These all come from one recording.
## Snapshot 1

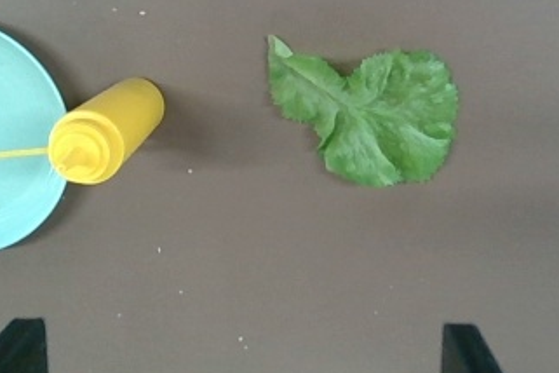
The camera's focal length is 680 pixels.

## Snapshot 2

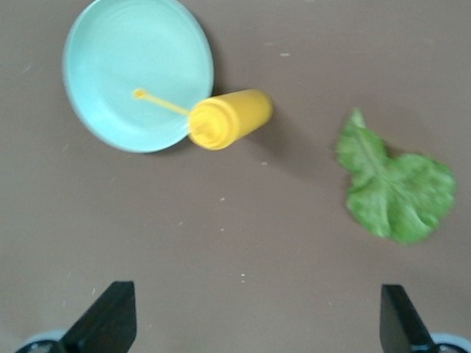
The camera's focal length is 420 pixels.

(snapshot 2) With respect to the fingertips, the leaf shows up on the right side of the frame.
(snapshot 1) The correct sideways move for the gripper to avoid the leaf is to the left.
